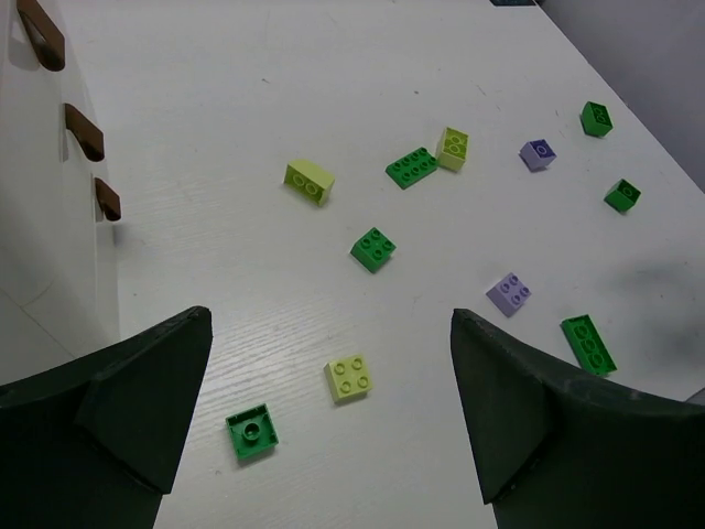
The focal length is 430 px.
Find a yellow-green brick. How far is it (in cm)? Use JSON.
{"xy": [452, 153], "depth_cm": 52.3}
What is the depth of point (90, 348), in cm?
28.6
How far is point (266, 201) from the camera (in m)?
0.446
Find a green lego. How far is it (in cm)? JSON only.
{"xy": [588, 347], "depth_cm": 45.0}
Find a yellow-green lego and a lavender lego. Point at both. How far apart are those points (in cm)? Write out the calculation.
Yellow-green lego: at (312, 181), depth ≈ 43.5 cm
Lavender lego: at (508, 294), depth ≈ 44.7 cm
Offset in the image plane ≈ 23.2 cm
Depth offset = 44.7 - 43.5 = 1.2 cm
Total distance = √(offset in the image plane² + depth offset²) = √(23.2² + 1.2²) = 23.2 cm
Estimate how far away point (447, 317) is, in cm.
43.8
